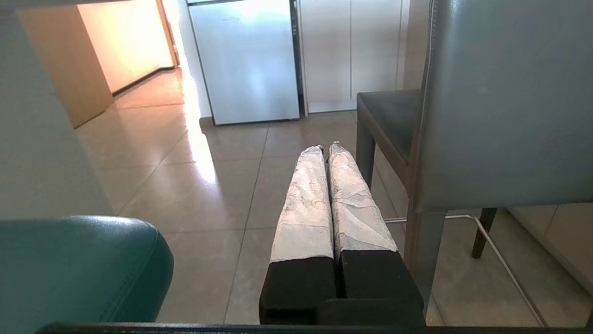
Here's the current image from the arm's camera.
Question: distance from camera to the floor tiles at pixel <195, 185> in cm? Leave out the unit.
Answer: 155.2

Question: Checking: how far is the point at <11, 78> from my camera right now in cm? Leave out the unit.
Answer: 81.3

Question: How much more distant from the viewpoint is the point at <389, 199> than the point at <460, 169> in cm? Leave out the unit.
Answer: 96.1

Question: Of the point at <233, 15> and the point at <78, 233>, which sits deeper in the scene?
Answer: point at <233, 15>

Question: the camera and the point at <397, 51> less than 90 centimetres apart?
Answer: nope

Question: How long would a straight line from the point at <397, 51> to the floor tiles at pixel <195, 185> be in cm? Leave out the unit.
Answer: 150.5

